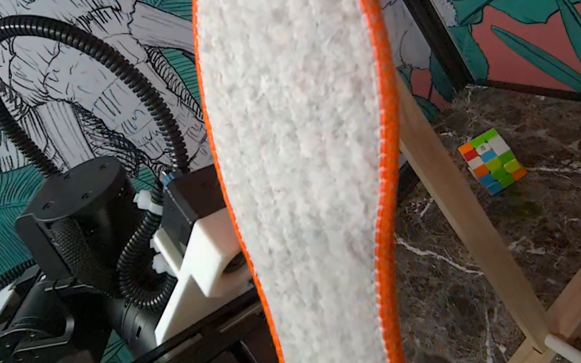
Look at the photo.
* **the point at (492,167) vs the point at (59,280) farther:** The point at (492,167)
* **distance camera to the point at (219,69):** 11 centimetres
* **lens-to-point at (38,79) distance:** 59 centimetres
* **farther of the point at (313,159) and the point at (67,90):** The point at (67,90)
* **the point at (77,340) depth estimate:** 27 centimetres
